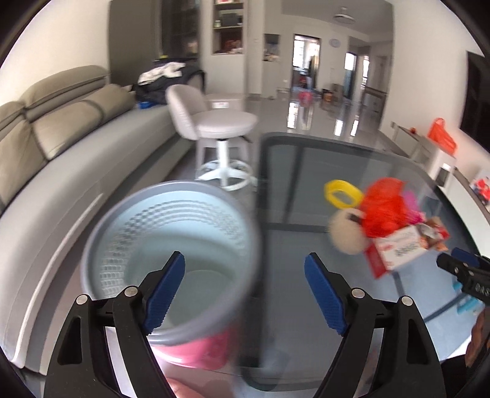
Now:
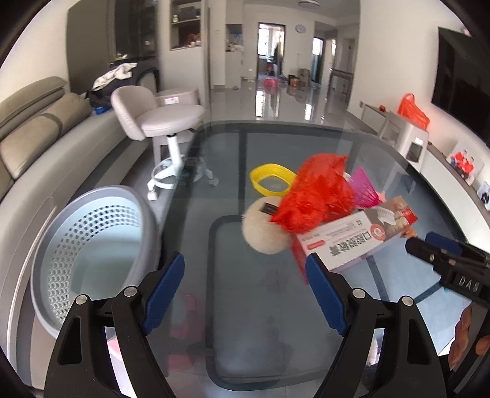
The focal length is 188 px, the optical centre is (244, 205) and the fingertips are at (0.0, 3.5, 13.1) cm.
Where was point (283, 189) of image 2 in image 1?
[352, 202]
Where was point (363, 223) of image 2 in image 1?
[414, 235]
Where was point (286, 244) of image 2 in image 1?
[364, 246]
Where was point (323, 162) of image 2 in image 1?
[391, 185]
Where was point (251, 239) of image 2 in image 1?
[338, 241]
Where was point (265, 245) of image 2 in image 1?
[350, 247]
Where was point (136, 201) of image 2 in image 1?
[224, 198]
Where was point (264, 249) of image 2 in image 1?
[348, 250]
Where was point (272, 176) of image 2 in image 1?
[339, 191]
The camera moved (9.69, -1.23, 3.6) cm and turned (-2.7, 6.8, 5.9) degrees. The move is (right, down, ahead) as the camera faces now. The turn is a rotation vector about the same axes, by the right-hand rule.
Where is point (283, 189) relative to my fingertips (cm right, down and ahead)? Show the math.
In image 1: (352, 202)
Lens distortion: too large to triangulate
Estimated depth: about 30.7 cm
Right of the camera = (x - centre x) * depth / focal length = (283 - 244) * 30.7 / 188 = 6.4 cm
Down from the camera = (y - centre y) * depth / focal length = (189 - 205) * 30.7 / 188 = -2.6 cm
Offset = (right, down, depth) - fingertips = (6.4, -2.6, 30.7) - (0.0, 3.5, 13.1) = (6.4, -6.1, 17.6) cm
Is that point where the fingertips would close? no
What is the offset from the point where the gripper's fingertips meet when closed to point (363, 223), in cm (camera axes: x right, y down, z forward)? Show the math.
In image 1: (414, 235)
Lens distortion: too large to triangulate
Estimated depth: about 19.8 cm
Right of the camera: about 14.7 cm
Down from the camera: about 2.2 cm
Offset = (right, down, depth) - fingertips = (14.7, 2.2, 19.8) - (0.0, 3.5, 13.1) = (14.7, -1.3, 6.7) cm
Is that point where the fingertips would close? no
